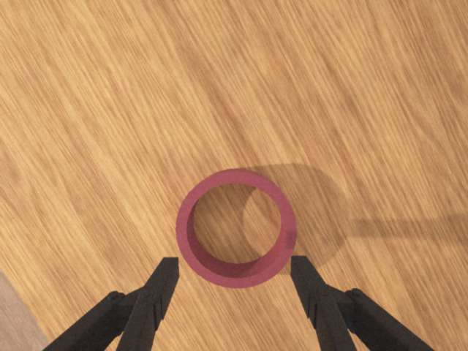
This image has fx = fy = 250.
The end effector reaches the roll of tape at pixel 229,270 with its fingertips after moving 0.4 cm to the left, 3.2 cm down and 4.8 cm forward.
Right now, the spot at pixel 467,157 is 20.2 cm from the gripper tips.
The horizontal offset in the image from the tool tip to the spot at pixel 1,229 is 21.4 cm to the left.
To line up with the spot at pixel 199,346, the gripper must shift left.
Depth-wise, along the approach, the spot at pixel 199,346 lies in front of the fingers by 5.9 cm.
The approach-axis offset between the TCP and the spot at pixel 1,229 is 7.5 cm.
